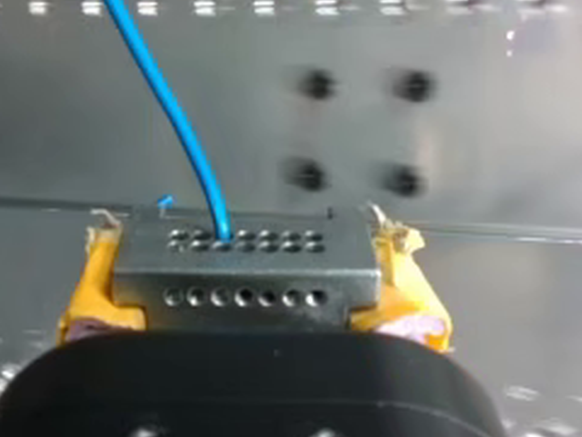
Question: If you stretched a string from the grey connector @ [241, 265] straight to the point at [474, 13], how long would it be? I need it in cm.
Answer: ~14.4 centimetres.

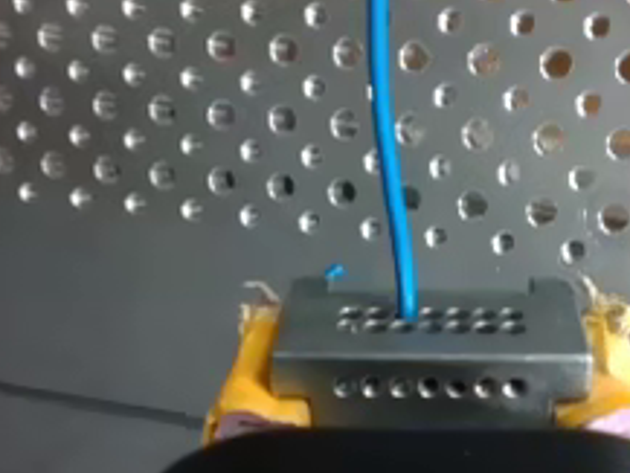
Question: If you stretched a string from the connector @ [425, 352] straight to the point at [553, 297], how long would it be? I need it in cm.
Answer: ~2.3 centimetres.

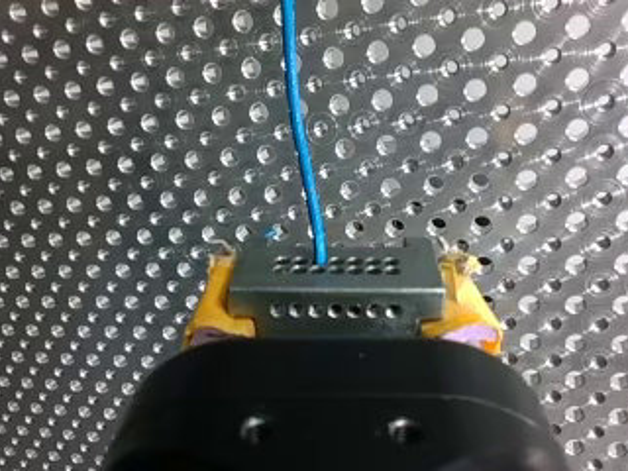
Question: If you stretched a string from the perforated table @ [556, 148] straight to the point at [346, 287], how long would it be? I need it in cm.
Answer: ~16.9 centimetres.

